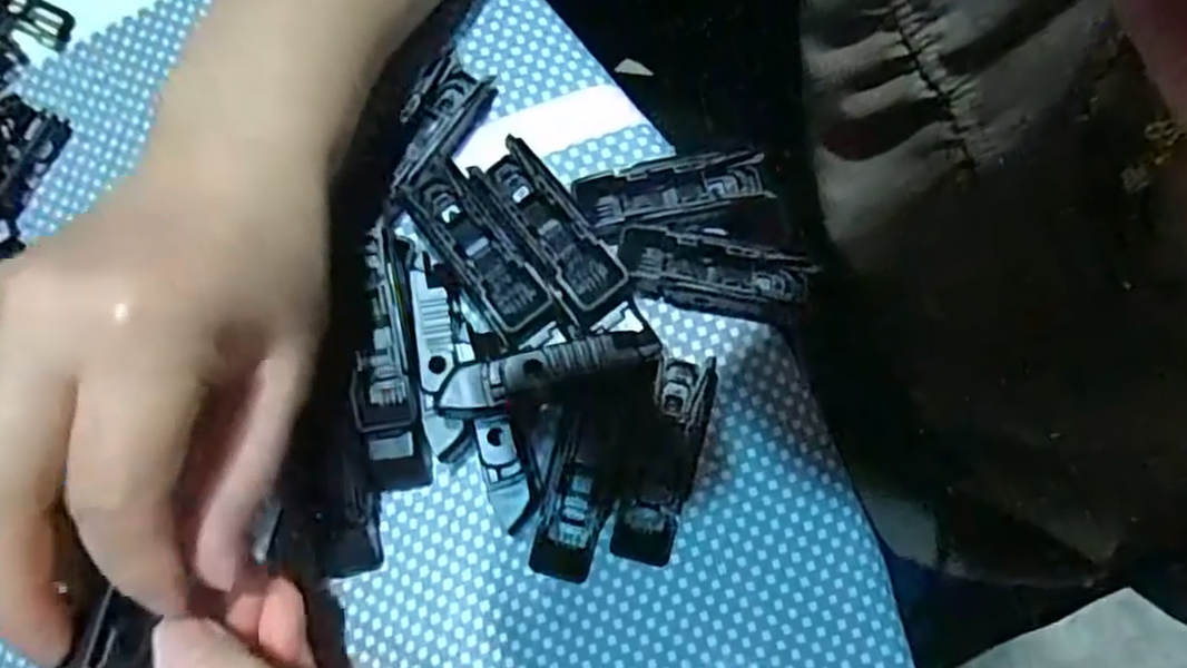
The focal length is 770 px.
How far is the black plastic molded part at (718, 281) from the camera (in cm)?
25.5
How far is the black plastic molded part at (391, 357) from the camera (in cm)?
24.5
